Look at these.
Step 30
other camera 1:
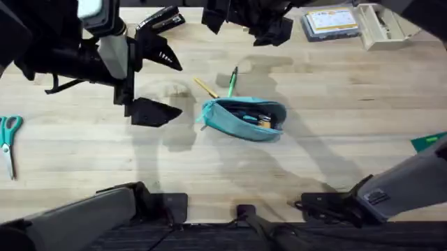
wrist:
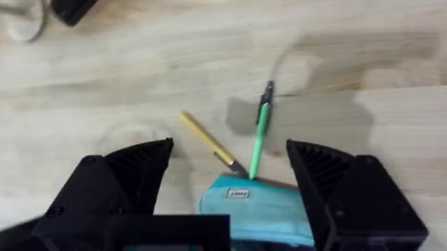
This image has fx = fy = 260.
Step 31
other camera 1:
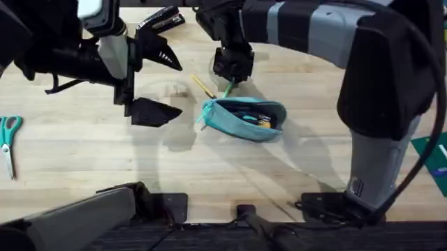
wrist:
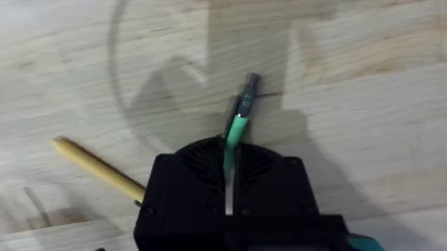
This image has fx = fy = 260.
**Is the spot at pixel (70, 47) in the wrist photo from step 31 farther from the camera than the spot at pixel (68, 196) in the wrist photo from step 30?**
Yes

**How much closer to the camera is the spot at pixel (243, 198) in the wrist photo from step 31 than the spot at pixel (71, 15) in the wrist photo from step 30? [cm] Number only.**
29.4

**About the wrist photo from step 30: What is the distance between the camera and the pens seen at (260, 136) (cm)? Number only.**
36.7

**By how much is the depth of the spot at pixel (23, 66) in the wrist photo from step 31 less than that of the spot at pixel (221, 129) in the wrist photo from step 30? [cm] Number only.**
20.8

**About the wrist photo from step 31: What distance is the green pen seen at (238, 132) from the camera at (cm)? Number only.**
18.8

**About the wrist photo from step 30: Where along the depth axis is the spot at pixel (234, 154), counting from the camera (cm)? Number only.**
39.1

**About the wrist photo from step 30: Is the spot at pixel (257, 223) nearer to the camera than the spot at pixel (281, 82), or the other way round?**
spot at pixel (257, 223)

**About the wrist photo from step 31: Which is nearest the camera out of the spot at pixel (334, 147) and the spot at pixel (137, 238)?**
spot at pixel (137, 238)

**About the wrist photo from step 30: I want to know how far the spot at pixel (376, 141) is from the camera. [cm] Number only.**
33.1

